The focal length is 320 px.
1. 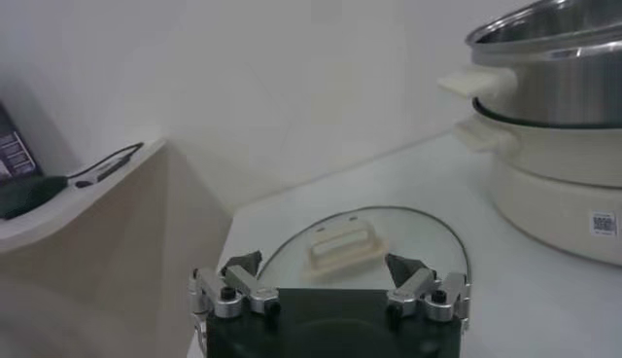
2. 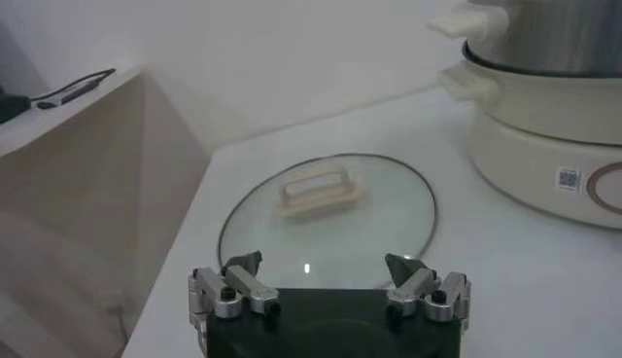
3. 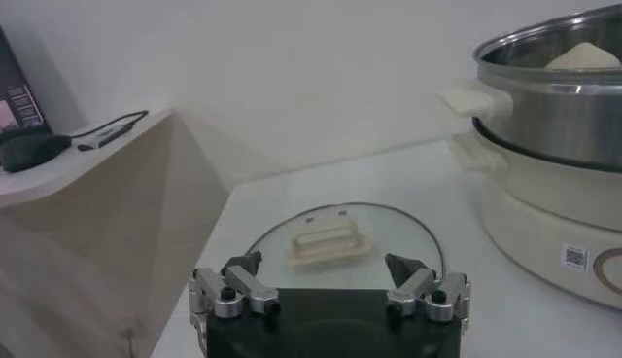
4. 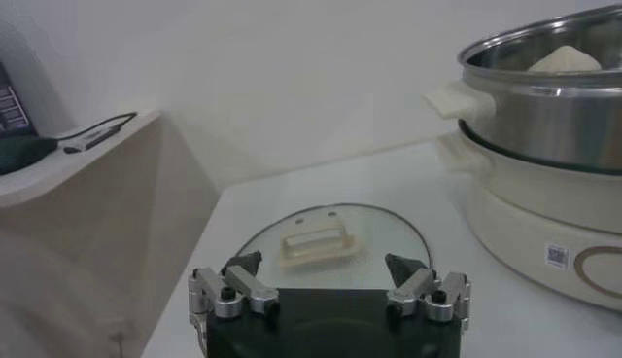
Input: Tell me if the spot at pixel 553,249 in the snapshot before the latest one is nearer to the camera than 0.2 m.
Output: no
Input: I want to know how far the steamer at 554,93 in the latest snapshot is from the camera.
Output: 0.228 m
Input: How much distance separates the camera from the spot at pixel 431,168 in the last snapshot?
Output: 0.578 m
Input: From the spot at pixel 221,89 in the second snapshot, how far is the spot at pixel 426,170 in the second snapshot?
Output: 0.434 m
